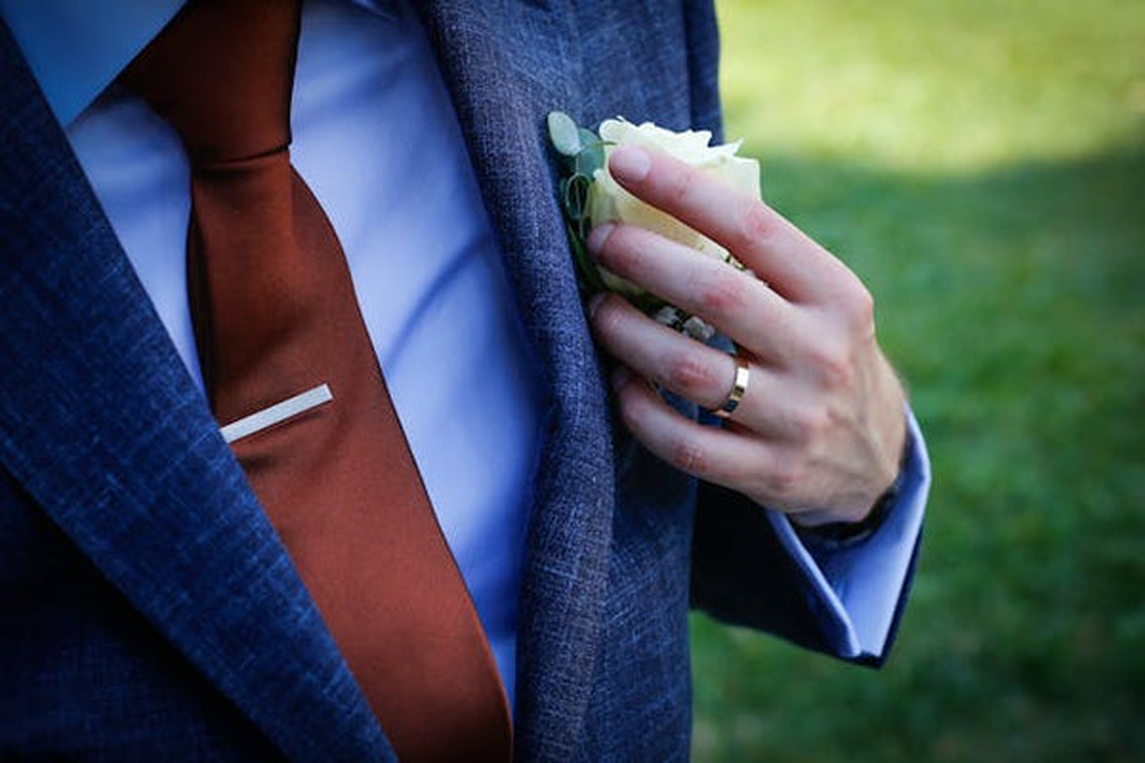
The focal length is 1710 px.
the shirt cuff at pixel (867, 561) range from camera:
79 cm
the boutonniere at pixel (626, 208) depth estimate:
66 cm
estimated depth of the white rose at pixel (651, 216):
67 cm
the point at (621, 336) depth estimate:
67 cm
the point at (403, 239) distance from viewpoint:
68 cm
camera depth of the point at (682, 338):
66 cm
dist the shirt cuff at pixel (867, 561) to the white rose at pixel (651, 216):
22 cm
